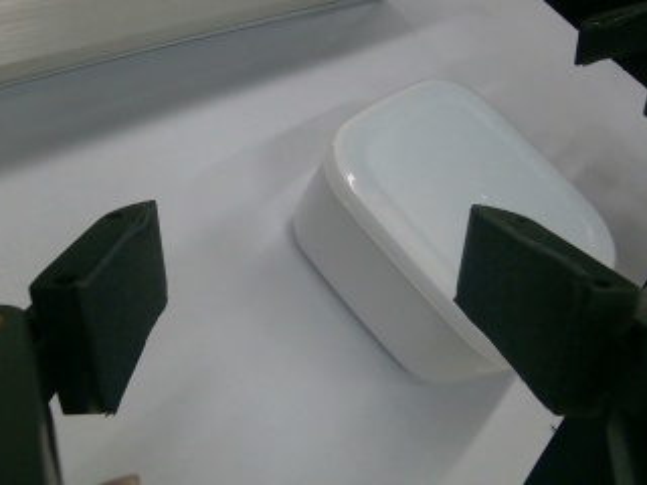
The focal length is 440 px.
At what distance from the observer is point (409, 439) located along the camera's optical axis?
198 millimetres

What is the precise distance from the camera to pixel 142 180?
20.5 cm

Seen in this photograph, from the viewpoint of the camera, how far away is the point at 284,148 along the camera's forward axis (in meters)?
0.25

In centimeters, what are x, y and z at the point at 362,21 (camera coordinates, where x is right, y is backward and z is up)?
(3.1, -35.0, 17.5)

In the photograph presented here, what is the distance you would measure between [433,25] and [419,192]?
0.28 meters

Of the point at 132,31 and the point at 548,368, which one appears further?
the point at 132,31

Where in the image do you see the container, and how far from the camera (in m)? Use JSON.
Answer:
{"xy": [449, 213], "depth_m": 0.182}

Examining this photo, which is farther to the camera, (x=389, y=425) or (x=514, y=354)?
(x=389, y=425)

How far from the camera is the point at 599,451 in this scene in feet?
0.77

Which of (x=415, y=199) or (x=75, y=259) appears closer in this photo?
(x=75, y=259)

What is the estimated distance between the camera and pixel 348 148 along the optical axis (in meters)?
0.18

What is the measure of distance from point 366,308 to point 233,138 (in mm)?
119

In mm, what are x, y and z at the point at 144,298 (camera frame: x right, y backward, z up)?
(-39, -91, -12)

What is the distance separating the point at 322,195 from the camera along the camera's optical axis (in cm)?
18.3

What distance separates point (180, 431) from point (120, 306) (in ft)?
0.34

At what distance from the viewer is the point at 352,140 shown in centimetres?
17.9

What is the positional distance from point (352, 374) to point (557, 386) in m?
0.13

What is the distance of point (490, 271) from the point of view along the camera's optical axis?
99mm
